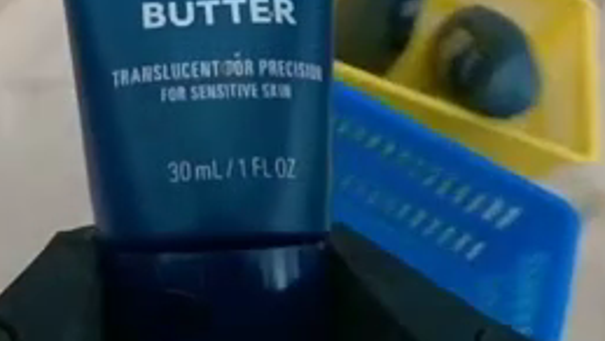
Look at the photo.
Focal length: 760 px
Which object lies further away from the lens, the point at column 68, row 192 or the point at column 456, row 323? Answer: The point at column 68, row 192.
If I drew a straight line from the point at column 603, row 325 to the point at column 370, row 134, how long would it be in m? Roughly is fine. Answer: 0.14 m.
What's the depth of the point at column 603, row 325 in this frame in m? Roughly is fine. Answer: 0.38 m.
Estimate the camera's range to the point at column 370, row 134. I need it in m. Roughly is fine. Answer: 0.34 m.
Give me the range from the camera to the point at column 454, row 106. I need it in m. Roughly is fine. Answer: 0.36 m.
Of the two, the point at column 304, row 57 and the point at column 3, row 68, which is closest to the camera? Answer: The point at column 304, row 57.
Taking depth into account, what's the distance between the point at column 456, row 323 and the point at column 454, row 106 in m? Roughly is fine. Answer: 0.29 m.
